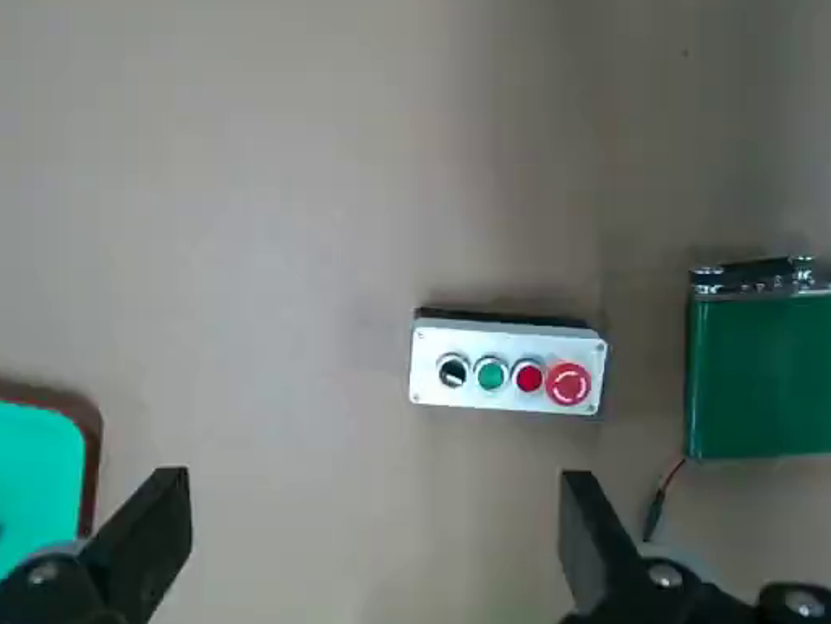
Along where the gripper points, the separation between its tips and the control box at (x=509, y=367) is 39 cm.
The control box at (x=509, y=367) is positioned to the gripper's right.
